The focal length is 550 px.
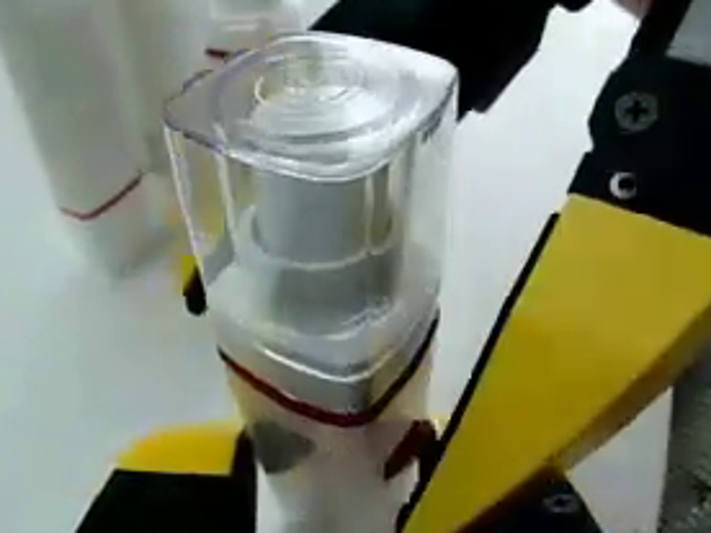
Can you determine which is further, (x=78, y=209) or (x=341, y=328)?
(x=78, y=209)

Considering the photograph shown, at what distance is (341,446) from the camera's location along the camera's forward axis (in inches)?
3.45

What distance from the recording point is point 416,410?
9.4cm

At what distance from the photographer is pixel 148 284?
0.20 meters

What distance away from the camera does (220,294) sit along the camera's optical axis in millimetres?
74

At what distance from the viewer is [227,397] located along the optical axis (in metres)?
0.17

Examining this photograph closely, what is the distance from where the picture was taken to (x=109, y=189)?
0.595ft

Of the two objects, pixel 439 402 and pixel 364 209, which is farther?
pixel 439 402

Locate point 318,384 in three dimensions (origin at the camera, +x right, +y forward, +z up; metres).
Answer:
(-0.005, 0.076, -0.017)

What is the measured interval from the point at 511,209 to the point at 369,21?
158mm

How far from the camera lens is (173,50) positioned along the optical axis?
17.7 centimetres

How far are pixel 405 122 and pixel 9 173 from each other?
0.938 ft

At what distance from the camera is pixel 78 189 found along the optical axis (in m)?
0.17

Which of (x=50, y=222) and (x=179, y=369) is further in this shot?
(x=50, y=222)

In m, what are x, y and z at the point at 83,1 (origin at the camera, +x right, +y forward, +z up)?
(-0.087, 0.143, 0.083)

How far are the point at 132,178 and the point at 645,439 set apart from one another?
19.8cm

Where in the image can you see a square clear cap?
[310,212]

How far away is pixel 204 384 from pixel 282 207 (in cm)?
12.8
